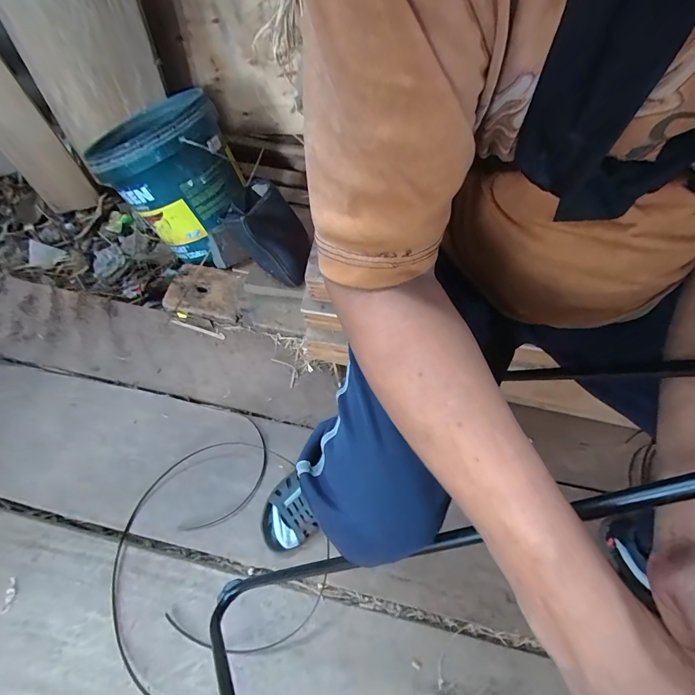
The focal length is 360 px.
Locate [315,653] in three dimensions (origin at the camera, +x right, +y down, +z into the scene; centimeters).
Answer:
(-5.1, 48.9, 57.7)

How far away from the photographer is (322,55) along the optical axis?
15.5 cm

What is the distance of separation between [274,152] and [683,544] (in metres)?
1.102

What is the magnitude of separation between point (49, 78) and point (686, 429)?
1.296 metres

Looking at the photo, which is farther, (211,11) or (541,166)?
(211,11)

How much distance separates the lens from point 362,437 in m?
0.280

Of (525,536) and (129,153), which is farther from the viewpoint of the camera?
(129,153)

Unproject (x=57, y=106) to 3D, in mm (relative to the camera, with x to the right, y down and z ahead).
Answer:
(-743, -616, 923)

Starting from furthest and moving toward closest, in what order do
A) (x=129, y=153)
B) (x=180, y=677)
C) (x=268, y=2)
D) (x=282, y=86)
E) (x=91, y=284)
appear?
(x=91, y=284)
(x=282, y=86)
(x=268, y=2)
(x=129, y=153)
(x=180, y=677)

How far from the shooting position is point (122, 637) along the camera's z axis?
58.3cm

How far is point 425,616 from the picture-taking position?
0.605 meters

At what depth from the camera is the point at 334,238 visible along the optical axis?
0.668 feet

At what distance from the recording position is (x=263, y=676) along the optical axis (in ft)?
1.850

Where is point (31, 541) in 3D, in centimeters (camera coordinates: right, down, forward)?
(-56.2, 34.4, 64.1)

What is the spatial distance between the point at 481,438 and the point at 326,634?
594mm

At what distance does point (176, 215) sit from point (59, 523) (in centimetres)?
66.0

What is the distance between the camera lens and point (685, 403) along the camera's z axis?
0.276 metres

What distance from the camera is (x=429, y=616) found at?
605 mm

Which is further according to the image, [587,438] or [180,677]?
[587,438]

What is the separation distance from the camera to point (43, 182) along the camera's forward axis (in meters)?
1.033

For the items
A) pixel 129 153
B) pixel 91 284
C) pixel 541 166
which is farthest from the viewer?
pixel 91 284

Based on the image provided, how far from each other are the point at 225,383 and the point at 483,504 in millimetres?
699

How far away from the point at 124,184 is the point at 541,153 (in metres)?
0.838
